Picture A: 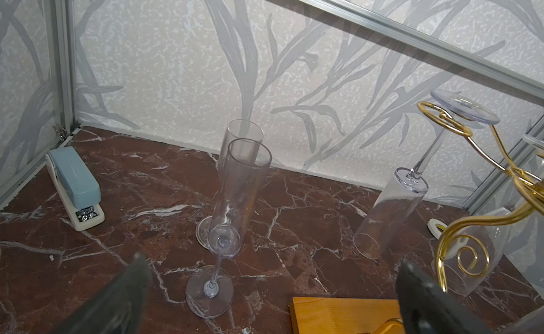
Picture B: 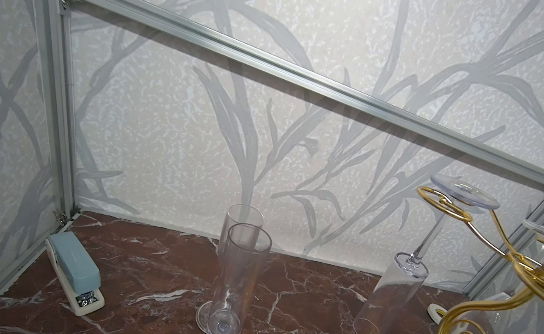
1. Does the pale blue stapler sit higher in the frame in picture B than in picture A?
No.
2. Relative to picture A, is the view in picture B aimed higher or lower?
Higher.
